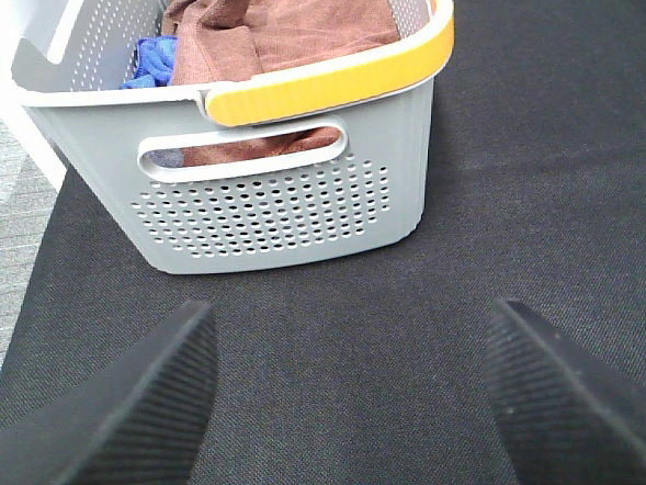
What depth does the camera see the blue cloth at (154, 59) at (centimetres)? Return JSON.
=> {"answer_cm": 49.1}
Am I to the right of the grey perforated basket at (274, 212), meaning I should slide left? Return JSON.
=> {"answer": true}
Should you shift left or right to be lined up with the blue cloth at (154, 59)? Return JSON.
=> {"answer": "left"}
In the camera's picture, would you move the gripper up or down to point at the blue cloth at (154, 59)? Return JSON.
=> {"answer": "up"}
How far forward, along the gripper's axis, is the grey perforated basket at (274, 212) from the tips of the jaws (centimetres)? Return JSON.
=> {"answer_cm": 24.2}
